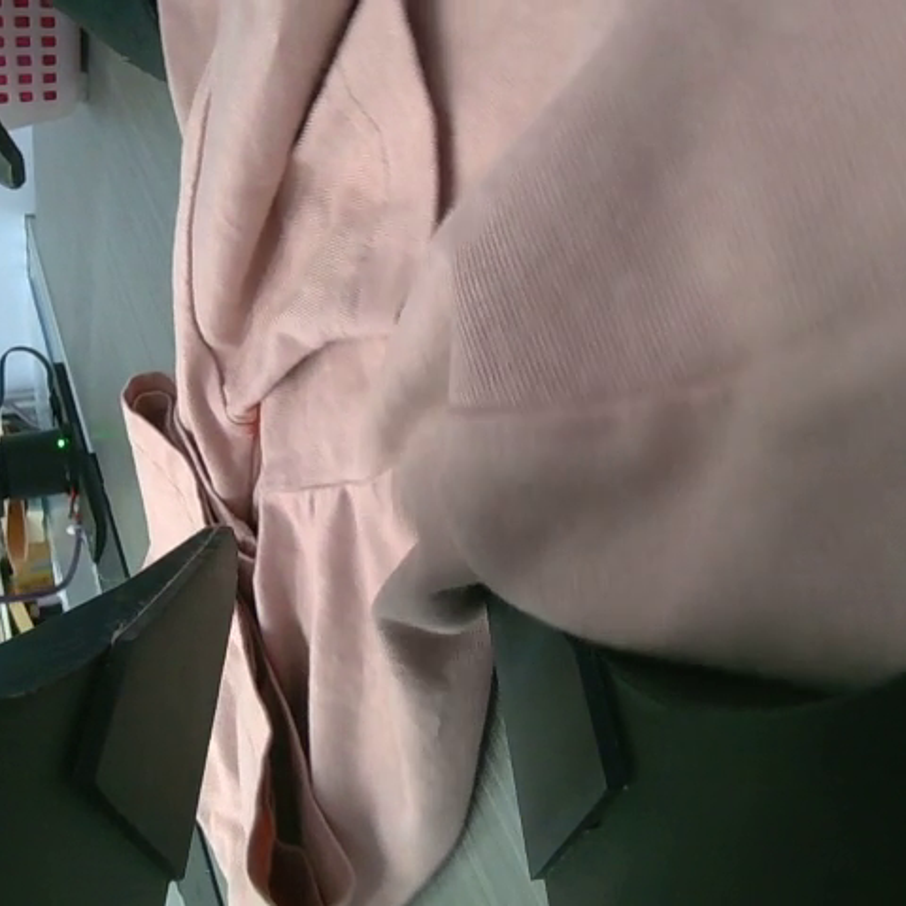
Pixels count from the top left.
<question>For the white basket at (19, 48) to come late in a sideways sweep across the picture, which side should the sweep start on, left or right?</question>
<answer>right</answer>
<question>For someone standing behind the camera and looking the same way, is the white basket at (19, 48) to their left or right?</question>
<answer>left</answer>
